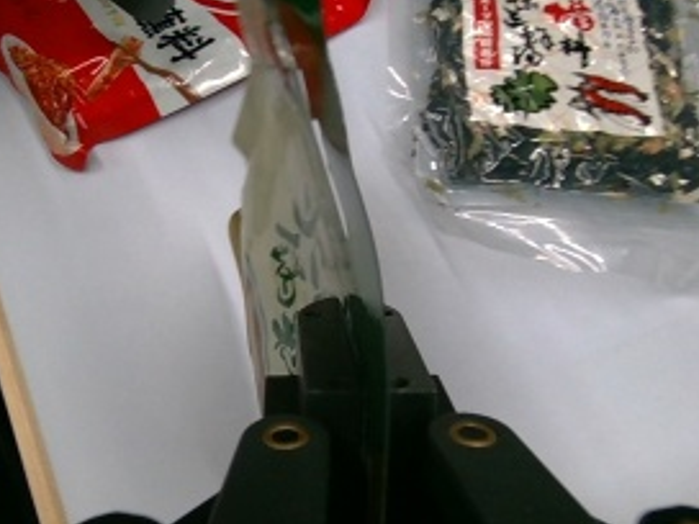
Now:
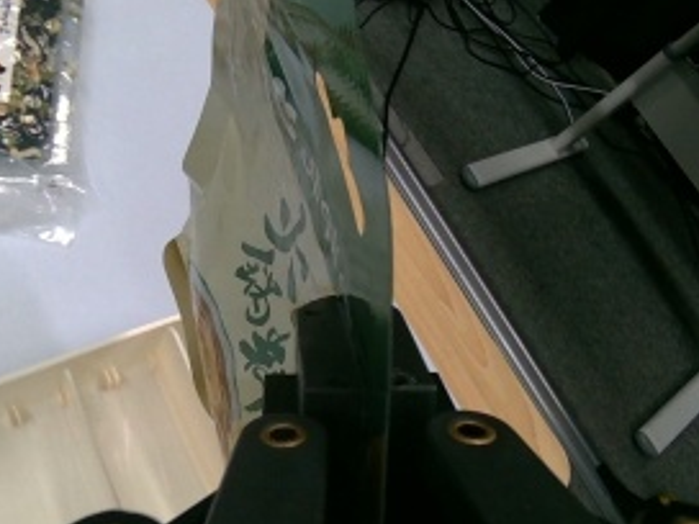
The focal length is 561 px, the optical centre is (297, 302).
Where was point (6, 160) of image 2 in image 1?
[683, 207]
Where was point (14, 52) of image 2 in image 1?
[649, 74]
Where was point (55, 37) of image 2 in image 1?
[681, 47]
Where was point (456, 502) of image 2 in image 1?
on the gripper
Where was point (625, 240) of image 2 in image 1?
out of view
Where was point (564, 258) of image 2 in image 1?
out of view
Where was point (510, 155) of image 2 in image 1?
out of view
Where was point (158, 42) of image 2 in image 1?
out of view
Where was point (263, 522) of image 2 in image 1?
on the gripper
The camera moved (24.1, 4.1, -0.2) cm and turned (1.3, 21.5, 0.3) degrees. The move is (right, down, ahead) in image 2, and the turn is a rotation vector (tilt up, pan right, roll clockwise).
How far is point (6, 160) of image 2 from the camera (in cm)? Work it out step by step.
Match in image 1: (683, 207)
Lens distortion: small
With the camera's turn undone = (683, 207) rotated by (-1.3, -21.5, -0.3) degrees = (426, 233)
Parallax in x = 426 − 6 = 420 px
Pixels from centre = 426 − 297 = 129 px
Depth = (focal length × move right − pixels from centre × move ahead) ÷ parallax = (561 × 24.1 − 129 × (-0.2)) ÷ 420 = (13520.1 − (-25.8)) ÷ 420 = 13545.9 ÷ 420 = 32.3 cm
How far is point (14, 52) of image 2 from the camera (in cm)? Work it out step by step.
Match in image 1: (649, 74)
Lens distortion: small
With the camera's turn undone = (649, 74) rotated by (-1.3, -21.5, -0.3) degrees = (400, 118)
Parallax in x = 400 − 14 = 386 px
Pixels from centre = 400 − 297 = 103 px
Depth = (focal length × move right − pixels from centre × move ahead) ÷ parallax = (561 × 24.1 − 103 × (-0.2)) ÷ 386 = (13520.1 − (-20.6)) ÷ 386 = 13540.7 ÷ 386 = 35.1 cm
